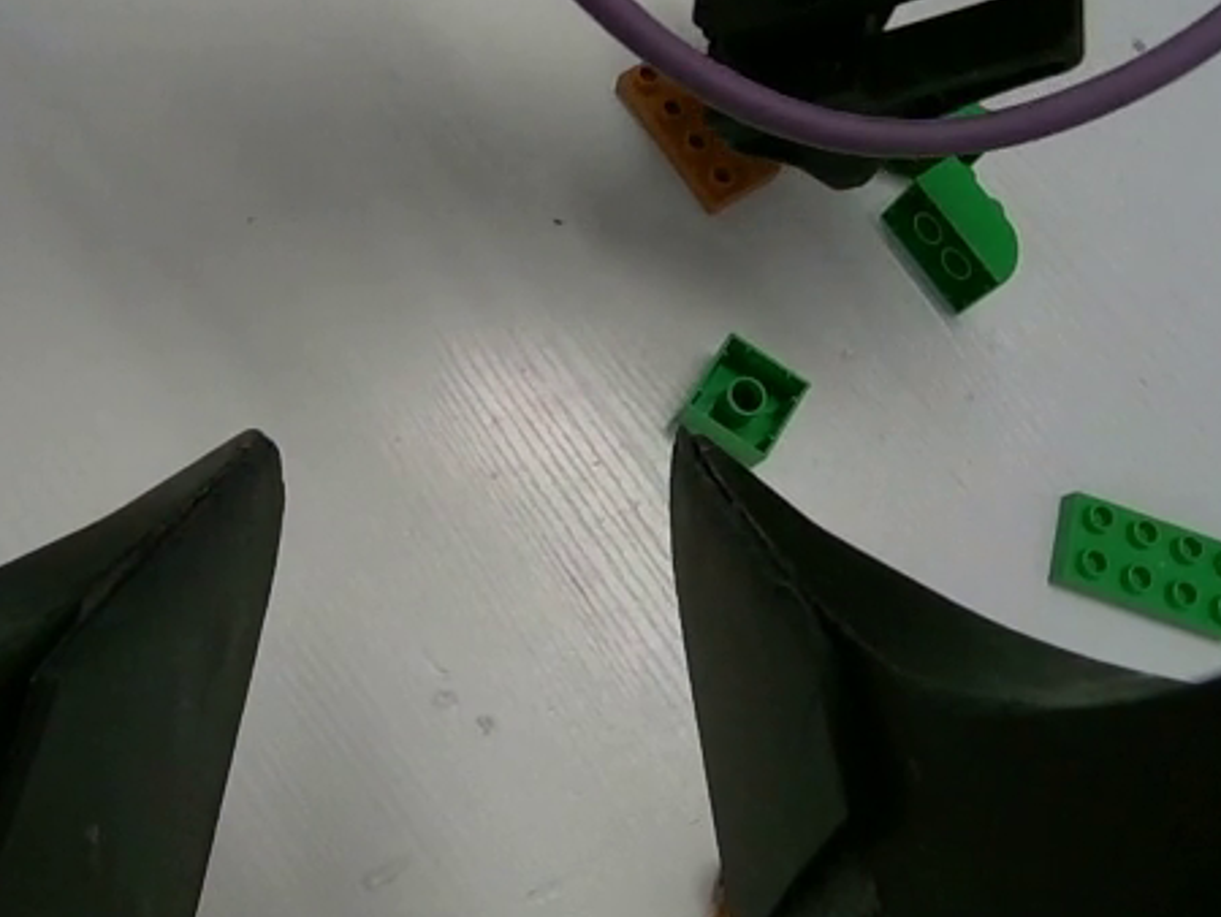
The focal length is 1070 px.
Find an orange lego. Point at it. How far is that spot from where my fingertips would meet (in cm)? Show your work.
Where the fingertips would meet: at (474, 460), depth: about 14.9 cm
Orange lego: at (720, 174), depth: about 39.3 cm
Ahead = object depth - fingertip depth = 39.3 - 14.9 = 24.4 cm
Right of the fingertips: about 8.1 cm
Down from the fingertips: about -7.8 cm
Total distance = sqrt(ahead^2 + right^2 + down^2) = sqrt(24.4^2 + 8.1^2 + (-7.8)^2) = 26.9 cm
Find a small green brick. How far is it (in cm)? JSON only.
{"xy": [1178, 576], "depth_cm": 35.8}
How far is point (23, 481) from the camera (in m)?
0.343
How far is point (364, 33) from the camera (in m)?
0.408
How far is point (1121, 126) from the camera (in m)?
0.425
